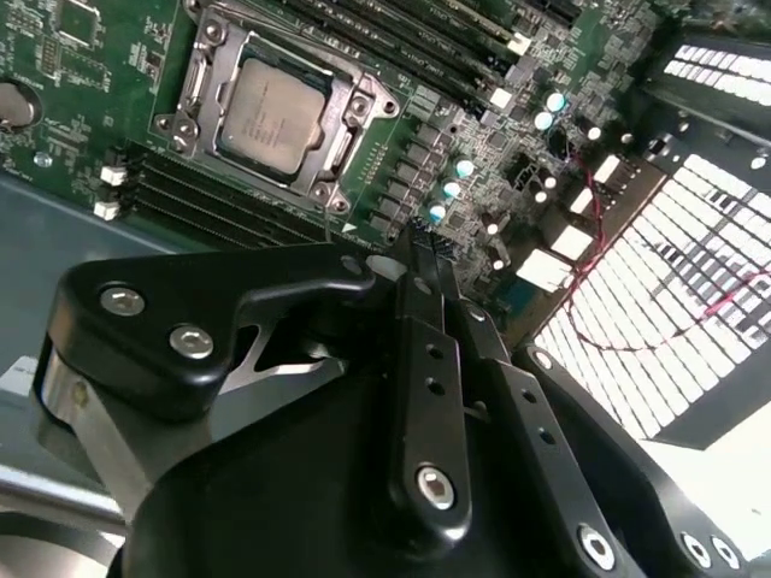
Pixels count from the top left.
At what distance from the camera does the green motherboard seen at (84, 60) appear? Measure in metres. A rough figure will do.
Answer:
0.22 metres
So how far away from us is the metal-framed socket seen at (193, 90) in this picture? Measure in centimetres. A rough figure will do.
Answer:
22 centimetres
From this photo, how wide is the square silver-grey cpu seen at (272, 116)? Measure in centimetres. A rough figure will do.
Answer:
4 centimetres
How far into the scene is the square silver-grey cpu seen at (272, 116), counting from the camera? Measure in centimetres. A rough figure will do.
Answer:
22 centimetres
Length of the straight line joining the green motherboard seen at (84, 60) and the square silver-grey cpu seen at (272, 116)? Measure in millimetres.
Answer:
89 millimetres
